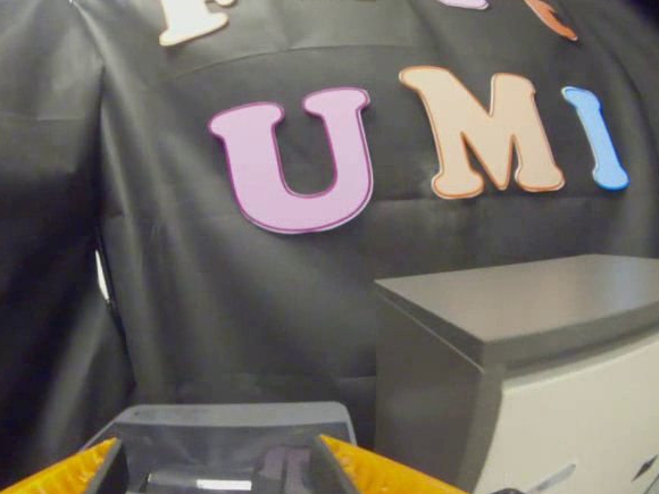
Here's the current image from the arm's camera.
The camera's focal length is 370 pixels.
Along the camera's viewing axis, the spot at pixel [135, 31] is 0.534 m out.
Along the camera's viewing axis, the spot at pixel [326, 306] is 0.578 m out.
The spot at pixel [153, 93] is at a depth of 0.564 m.
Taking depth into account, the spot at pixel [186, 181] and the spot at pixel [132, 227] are 0.131 m apart.
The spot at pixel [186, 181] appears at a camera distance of 0.571 m.
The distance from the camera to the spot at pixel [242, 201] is 0.567 m.
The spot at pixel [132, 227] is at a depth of 0.564 m.
